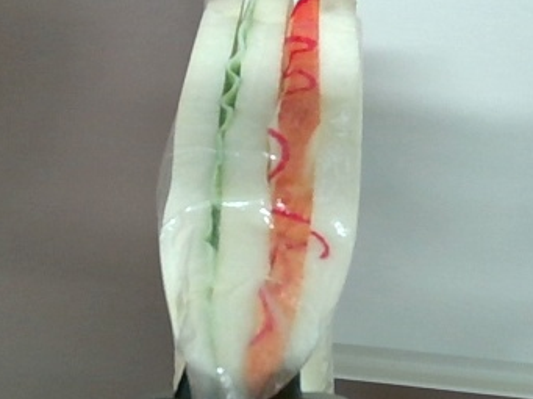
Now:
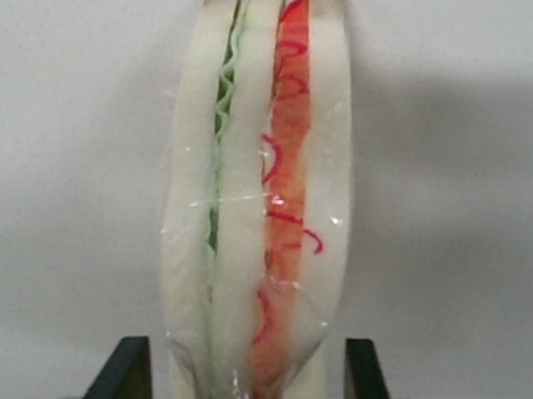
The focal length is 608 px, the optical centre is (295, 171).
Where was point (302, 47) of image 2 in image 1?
moved
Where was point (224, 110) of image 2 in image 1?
moved
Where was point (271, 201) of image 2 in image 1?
moved
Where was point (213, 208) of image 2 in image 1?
moved
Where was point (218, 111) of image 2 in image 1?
moved
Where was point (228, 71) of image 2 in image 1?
moved
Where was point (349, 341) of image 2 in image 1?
on the gripper
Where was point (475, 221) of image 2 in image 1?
out of view
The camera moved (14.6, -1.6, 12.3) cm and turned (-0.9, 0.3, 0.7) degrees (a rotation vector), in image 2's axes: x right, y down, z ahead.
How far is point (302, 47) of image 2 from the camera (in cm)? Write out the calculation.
Same point in image 1: it moved, so can't triangulate
Depth by eye ≈ 16.8 cm
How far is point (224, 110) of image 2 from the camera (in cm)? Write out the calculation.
Same point in image 1: it moved, so can't triangulate
Depth by eye ≈ 15.6 cm
